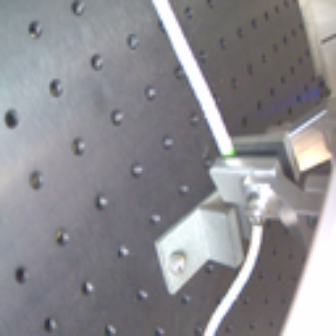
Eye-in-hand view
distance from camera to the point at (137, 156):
149 millimetres
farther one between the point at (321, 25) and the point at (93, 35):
the point at (321, 25)
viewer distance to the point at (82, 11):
130 millimetres
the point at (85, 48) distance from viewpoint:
130 millimetres
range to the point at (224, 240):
165 millimetres
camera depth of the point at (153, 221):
156 millimetres
